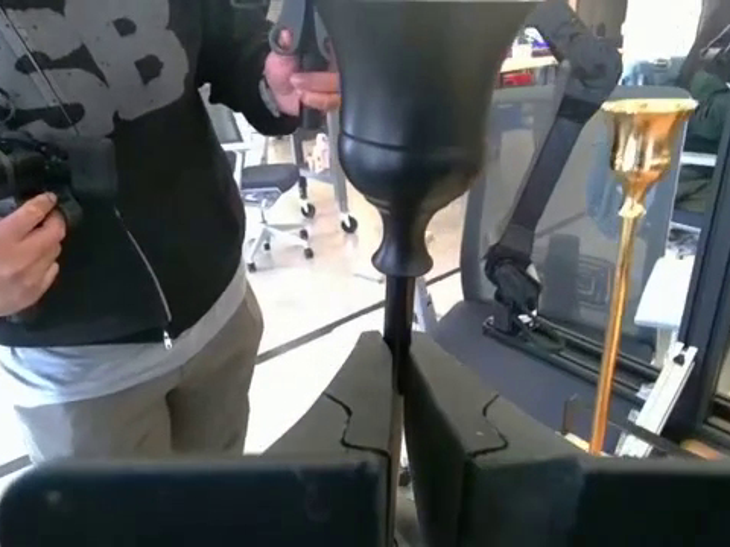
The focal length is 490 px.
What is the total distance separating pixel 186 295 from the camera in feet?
2.033

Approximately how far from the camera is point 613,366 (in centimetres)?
24.2

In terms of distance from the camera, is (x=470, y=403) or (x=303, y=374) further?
(x=303, y=374)

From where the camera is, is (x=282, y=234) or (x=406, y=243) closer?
(x=406, y=243)

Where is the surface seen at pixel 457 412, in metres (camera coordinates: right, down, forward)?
(0.013, 0.020, 0.070)

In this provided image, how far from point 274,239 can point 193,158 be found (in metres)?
3.021

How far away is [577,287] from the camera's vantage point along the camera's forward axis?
1.277m

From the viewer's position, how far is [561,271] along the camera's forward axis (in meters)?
1.299

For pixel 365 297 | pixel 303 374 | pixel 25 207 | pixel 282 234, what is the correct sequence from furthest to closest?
pixel 282 234 > pixel 365 297 > pixel 303 374 > pixel 25 207

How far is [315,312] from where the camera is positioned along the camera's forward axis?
261.7cm

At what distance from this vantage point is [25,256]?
1.239ft

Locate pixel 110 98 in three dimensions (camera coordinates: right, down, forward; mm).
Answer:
(-249, -172, 473)

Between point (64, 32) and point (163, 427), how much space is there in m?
0.511

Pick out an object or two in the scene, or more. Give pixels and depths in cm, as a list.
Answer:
- tall gold candlestick [645,145]: 19.2 cm

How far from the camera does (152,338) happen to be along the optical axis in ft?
2.007

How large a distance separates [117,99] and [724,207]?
0.582m

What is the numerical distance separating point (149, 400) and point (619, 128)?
0.638 meters

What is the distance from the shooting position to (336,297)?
276.7 cm
